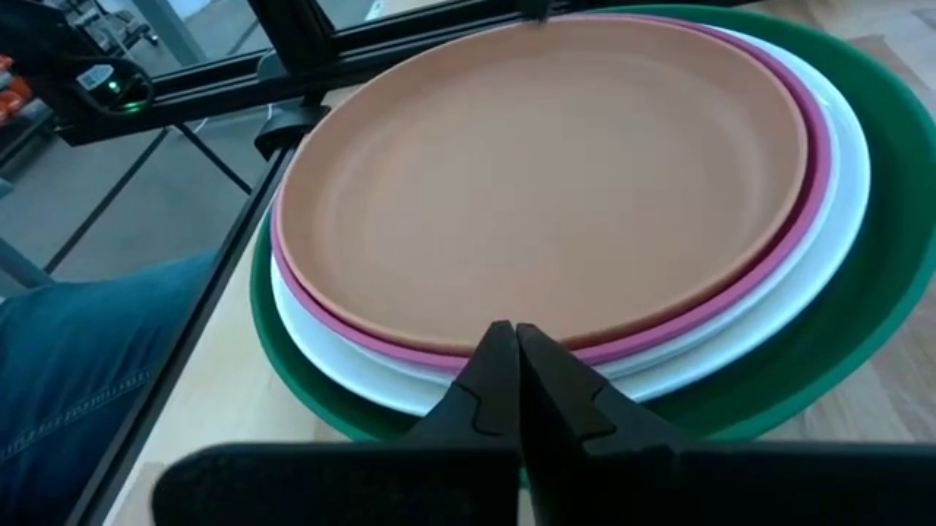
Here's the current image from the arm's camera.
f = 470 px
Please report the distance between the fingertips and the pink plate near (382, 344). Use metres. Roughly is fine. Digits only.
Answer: 0.05
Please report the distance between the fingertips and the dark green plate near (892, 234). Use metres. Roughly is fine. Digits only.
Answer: 0.12
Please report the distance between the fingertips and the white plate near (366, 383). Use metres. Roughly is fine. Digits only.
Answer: 0.05
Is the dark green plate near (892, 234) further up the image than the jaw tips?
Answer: yes
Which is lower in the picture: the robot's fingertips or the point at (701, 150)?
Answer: the robot's fingertips
